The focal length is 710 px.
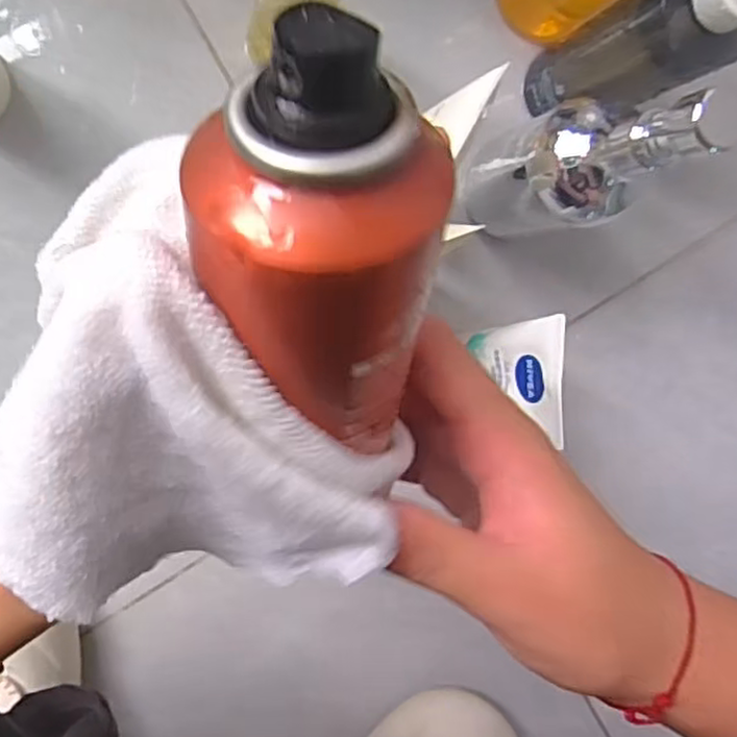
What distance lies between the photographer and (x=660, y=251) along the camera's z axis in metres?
0.57

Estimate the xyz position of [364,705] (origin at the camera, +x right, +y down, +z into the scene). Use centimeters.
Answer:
(-0.6, 25.8, 53.8)

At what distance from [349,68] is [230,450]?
7.3cm

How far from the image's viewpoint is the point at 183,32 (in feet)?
1.53

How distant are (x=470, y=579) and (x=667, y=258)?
0.44m

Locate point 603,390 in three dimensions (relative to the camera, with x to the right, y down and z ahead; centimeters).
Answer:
(17.7, 1.8, 57.6)

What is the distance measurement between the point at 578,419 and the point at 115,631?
0.38 meters

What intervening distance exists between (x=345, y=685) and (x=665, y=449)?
31.3 centimetres

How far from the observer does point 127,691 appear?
0.49 meters

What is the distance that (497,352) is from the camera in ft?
1.49

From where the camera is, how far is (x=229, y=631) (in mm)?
516

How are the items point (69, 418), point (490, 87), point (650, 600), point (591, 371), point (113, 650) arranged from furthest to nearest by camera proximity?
point (591, 371) → point (113, 650) → point (490, 87) → point (650, 600) → point (69, 418)

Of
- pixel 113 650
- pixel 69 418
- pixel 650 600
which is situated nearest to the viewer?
pixel 69 418

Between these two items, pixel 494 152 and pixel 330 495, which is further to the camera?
pixel 494 152

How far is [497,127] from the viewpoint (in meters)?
0.53

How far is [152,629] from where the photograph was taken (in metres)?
0.49

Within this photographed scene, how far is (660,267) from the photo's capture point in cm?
56.9

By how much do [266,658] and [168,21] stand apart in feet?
1.51

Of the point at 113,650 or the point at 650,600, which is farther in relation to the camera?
the point at 113,650

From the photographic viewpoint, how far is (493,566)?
20.0 cm

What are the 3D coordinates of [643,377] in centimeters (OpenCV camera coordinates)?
(20.9, 0.8, 58.0)

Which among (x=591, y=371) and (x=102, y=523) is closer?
(x=102, y=523)

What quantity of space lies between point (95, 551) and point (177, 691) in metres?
0.40
